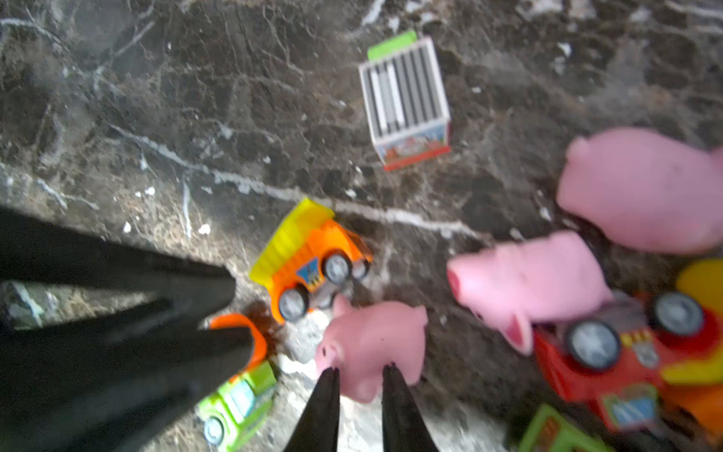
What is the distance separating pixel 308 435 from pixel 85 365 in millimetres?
47

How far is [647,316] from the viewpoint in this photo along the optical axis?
0.241 feet

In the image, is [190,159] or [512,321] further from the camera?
[190,159]

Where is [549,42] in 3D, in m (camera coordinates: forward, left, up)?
(0.107, -0.081, 0.075)

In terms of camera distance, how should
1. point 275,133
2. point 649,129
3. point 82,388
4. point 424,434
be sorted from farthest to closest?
point 275,133, point 649,129, point 424,434, point 82,388

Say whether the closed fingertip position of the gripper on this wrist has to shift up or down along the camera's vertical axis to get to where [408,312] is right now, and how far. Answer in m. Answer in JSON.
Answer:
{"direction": "up", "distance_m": 0.021}

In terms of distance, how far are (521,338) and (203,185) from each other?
176mm

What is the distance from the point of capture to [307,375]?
131 mm

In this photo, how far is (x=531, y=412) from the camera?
0.102m

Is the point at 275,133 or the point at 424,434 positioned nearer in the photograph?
the point at 424,434

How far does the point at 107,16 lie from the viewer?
0.195 metres

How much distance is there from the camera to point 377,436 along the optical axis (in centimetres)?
11.9

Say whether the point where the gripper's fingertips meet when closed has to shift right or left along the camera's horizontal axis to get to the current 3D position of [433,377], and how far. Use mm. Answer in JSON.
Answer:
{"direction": "right", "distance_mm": 33}

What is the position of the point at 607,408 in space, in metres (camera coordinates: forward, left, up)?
(0.078, -0.078, -0.051)

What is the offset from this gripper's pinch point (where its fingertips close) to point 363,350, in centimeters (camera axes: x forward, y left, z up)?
(-0.1, -0.2, 1.0)

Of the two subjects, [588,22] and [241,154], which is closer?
[588,22]

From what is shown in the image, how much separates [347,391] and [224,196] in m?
0.122

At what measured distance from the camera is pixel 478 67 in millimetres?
115

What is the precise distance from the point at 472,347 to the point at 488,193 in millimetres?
62

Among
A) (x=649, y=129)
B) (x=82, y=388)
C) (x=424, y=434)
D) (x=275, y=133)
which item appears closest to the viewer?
(x=82, y=388)

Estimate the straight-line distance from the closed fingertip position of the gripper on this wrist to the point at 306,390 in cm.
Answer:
5.1

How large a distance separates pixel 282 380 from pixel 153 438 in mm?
84

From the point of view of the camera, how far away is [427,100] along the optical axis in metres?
0.083

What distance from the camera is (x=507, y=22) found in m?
0.112

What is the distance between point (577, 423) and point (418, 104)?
0.125 meters

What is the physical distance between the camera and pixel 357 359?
0.306 feet

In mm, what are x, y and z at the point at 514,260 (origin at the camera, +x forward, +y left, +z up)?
(81, -50, -8)
